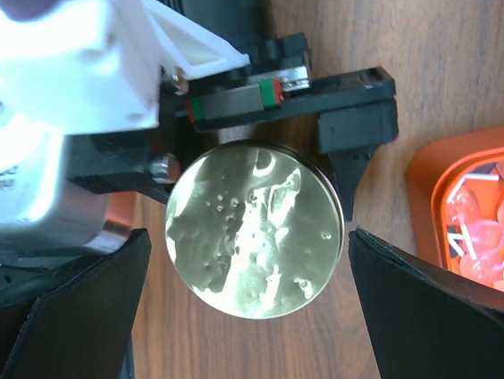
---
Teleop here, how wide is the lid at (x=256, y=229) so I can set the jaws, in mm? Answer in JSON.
{"value_mm": 81}
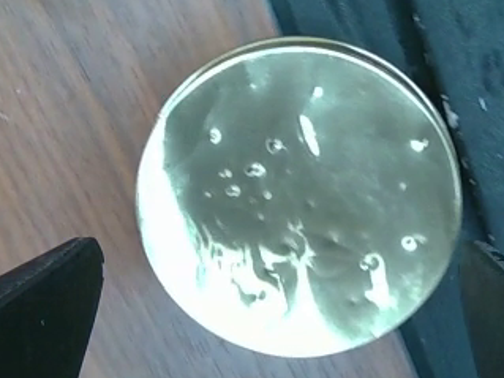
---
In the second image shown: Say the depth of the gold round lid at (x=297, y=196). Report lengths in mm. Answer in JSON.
{"value_mm": 153}
